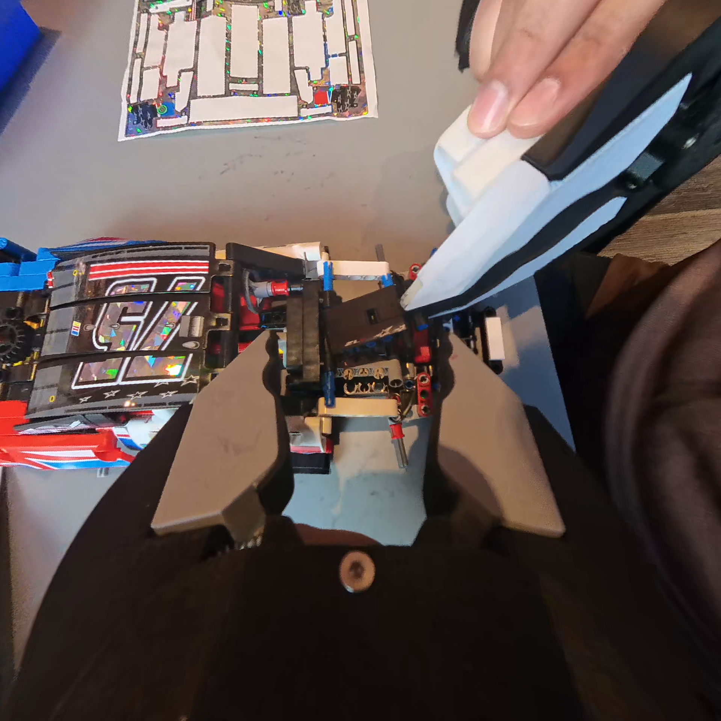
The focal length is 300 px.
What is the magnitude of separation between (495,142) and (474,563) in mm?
133

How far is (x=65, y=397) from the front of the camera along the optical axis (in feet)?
0.41

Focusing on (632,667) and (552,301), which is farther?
(552,301)

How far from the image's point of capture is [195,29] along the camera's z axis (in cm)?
25.4

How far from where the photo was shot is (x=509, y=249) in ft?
0.37

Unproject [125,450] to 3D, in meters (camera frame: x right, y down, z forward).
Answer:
(-0.132, 0.050, 0.169)

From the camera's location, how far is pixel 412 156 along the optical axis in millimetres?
225

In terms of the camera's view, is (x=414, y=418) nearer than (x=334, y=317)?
No

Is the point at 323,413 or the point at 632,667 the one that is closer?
the point at 632,667

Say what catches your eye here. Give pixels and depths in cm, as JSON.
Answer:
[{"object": "sticker sheet", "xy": [249, 66], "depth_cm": 24.5}, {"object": "grey table", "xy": [312, 187], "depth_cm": 22.1}, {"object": "black panel", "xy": [367, 316], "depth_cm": 14.0}, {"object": "partly built lego car", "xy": [163, 351], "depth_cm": 12.4}]

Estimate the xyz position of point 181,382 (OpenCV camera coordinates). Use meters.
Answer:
(-0.072, 0.009, 0.121)

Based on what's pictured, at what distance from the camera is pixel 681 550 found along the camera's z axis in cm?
16.5

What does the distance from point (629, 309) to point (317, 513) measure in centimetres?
27.0

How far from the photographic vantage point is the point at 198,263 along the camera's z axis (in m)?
0.13

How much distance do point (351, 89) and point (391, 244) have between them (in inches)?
5.47

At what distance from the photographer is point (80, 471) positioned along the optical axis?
0.18m

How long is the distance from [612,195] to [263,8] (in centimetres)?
32.8

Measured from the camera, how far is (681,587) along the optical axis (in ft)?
0.55
